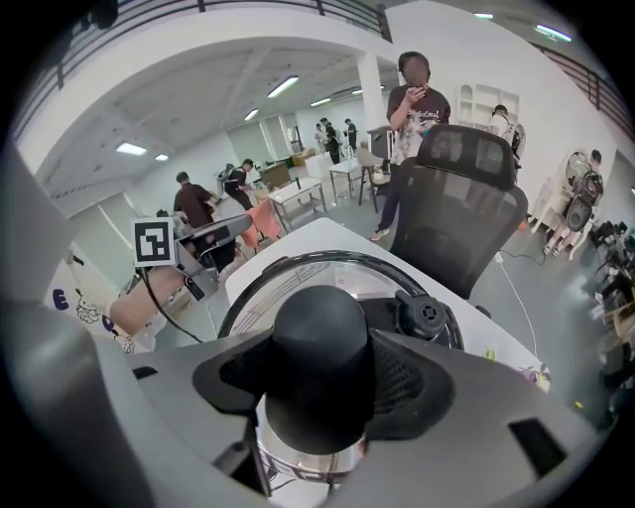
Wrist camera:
**Question:** What's the depth to the point at [245, 238]? Answer in cm.
**Answer:** around 191.7 cm

**Question:** Find the depth of the point at [380, 382]. Answer in cm.
**Answer:** around 8.0 cm

**Question:** Which is closest to the camera between the point at [225, 159] and the point at [290, 318]?
**Answer:** the point at [290, 318]

